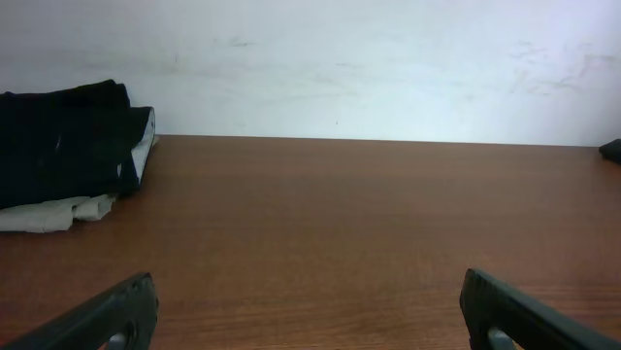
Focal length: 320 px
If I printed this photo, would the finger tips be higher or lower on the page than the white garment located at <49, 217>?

Lower.

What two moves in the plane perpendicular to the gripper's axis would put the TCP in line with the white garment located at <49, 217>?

28.9 centimetres left / 11.9 centimetres down.

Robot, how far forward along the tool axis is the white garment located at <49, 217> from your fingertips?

Roughly 21.5 centimetres.

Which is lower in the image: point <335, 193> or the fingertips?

The fingertips.

